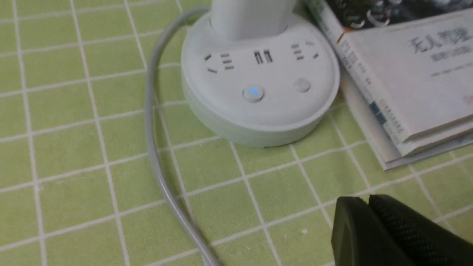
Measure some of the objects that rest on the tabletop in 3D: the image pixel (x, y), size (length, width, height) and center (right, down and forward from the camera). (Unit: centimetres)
1. white round power strip: [274, 91]; [12.8, 11.0, 3.2]; [2.0, -4.3, 27.9] cm

